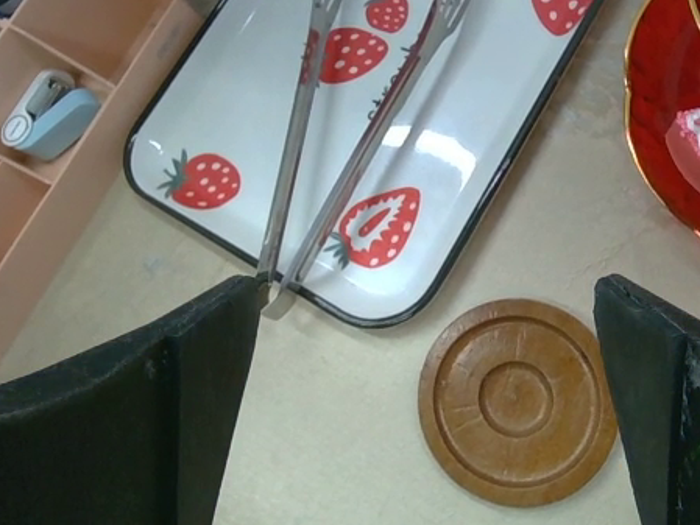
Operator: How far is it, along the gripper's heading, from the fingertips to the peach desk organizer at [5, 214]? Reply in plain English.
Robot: Along the gripper's pointing direction, the peach desk organizer at [5, 214] lies ahead of the fingertips by 19.1 cm.
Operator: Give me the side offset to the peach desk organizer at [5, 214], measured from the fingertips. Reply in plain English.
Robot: The lateral shift required before the jaws line up with the peach desk organizer at [5, 214] is 29.7 cm left.
